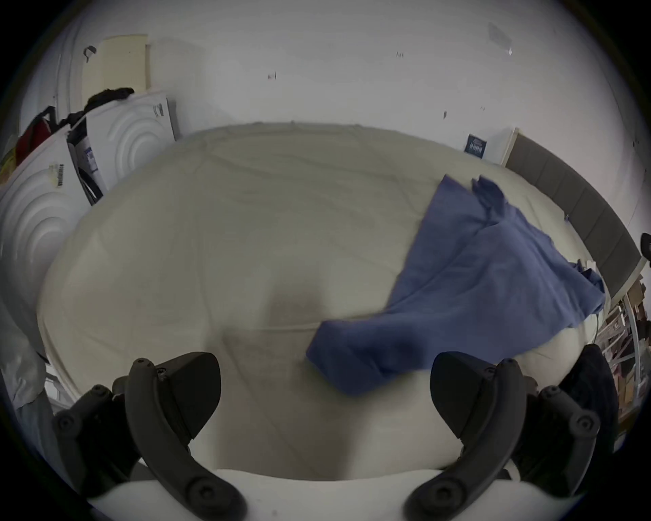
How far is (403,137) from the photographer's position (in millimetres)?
653

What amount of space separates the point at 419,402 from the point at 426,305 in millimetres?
93

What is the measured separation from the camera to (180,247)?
18.8 cm

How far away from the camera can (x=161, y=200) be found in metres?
0.248

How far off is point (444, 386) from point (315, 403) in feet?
0.322

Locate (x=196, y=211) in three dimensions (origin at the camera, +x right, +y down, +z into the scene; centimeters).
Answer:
(-18.6, -7.2, 23.1)

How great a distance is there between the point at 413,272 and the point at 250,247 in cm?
18.0

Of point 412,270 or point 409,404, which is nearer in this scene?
point 409,404

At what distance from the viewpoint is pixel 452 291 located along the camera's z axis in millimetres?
185

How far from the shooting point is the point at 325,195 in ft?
0.891

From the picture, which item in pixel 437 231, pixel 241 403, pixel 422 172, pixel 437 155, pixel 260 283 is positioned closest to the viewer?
pixel 241 403

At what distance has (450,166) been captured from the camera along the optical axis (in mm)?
485

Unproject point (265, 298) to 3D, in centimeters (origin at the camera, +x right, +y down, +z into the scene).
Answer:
(-5.4, 3.4, 16.4)

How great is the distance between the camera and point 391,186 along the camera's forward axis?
316mm

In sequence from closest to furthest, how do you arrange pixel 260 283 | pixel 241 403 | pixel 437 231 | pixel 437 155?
1. pixel 241 403
2. pixel 260 283
3. pixel 437 231
4. pixel 437 155

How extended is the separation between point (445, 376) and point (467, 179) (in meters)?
0.600

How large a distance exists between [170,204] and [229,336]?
25.6cm

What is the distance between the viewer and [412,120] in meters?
0.830

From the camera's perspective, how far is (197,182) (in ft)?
0.926

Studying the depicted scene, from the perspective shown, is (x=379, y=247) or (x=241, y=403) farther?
(x=379, y=247)

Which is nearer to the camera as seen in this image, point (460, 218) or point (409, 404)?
point (409, 404)

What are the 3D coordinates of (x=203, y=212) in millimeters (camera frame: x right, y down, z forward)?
(-170, -68, 230)

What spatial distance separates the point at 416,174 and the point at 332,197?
9.47 inches
